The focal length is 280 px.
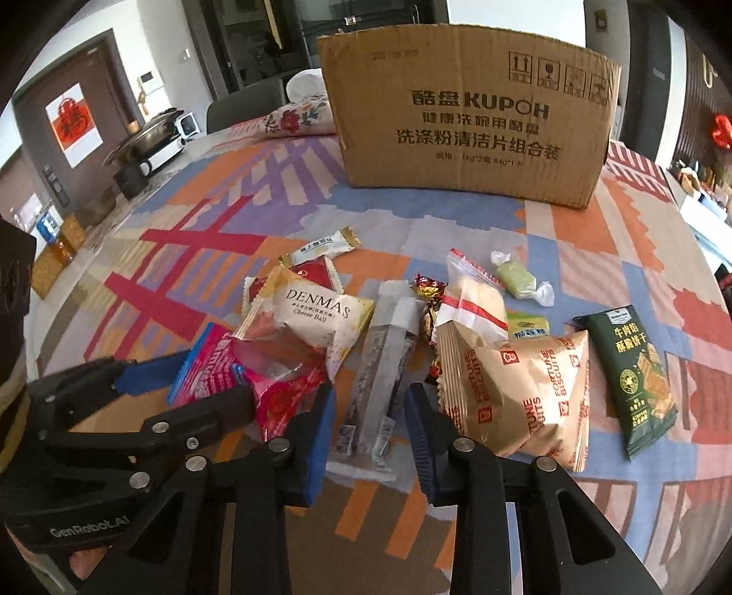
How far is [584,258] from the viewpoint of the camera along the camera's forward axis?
0.162 m

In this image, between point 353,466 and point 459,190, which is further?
point 459,190

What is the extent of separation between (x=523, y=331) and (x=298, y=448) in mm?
122

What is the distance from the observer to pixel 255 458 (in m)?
0.068

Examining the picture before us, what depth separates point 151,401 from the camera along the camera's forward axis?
148 millimetres

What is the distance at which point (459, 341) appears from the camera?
0.106 metres

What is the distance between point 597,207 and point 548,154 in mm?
91

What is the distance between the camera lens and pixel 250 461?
0.218 feet

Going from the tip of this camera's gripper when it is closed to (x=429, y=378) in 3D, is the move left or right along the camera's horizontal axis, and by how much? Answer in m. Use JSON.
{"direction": "right", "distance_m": 0.027}

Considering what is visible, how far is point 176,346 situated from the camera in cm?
17.3

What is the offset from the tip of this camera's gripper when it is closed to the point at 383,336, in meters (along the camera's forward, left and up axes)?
(0.006, -0.005, 0.026)

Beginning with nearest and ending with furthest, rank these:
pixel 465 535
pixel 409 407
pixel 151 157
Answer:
pixel 465 535, pixel 409 407, pixel 151 157

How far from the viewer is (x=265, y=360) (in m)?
0.123

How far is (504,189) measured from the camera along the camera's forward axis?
0.206 meters

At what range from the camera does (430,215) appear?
0.208 meters

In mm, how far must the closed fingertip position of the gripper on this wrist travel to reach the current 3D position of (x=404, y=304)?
47

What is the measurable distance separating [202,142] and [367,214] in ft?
2.698

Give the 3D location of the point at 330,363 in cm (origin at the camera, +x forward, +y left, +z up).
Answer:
(12.4, 1.8, -2.2)

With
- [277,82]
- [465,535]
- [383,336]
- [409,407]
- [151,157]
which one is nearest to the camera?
[465,535]

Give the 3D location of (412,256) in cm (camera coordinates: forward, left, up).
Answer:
(18.5, -2.8, 3.9)

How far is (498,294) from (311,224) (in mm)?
159

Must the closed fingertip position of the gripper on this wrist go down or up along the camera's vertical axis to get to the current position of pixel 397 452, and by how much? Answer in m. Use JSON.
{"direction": "down", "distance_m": 0.025}

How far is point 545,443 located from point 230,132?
0.834 metres

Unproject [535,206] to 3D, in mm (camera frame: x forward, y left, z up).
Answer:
(202, -143, 94)

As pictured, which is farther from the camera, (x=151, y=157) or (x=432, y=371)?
(x=151, y=157)

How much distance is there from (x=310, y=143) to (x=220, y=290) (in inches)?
11.29

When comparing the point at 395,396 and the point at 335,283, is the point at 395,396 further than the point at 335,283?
No
